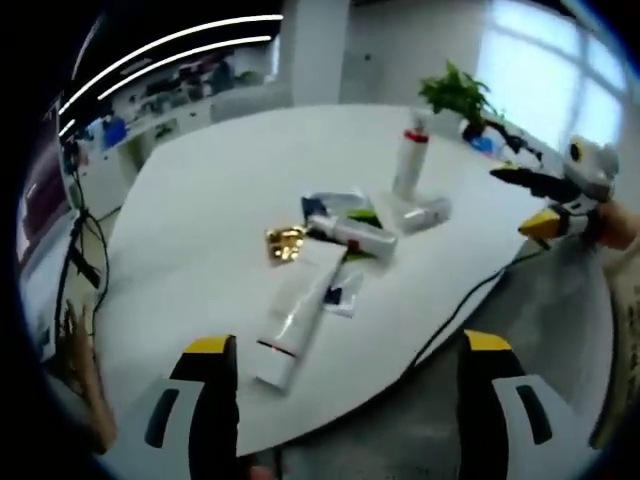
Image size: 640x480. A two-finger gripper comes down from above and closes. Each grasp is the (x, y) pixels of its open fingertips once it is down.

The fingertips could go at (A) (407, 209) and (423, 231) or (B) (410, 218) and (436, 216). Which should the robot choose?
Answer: A

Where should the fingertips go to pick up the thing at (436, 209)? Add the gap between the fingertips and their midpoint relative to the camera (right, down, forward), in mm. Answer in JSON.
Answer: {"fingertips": [[403, 210], [428, 233]], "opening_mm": 63, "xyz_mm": [125, -41, 337]}

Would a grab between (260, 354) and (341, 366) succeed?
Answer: No

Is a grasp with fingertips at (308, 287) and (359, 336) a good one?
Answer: No

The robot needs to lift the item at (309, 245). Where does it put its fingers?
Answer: [[276, 284], [336, 296]]

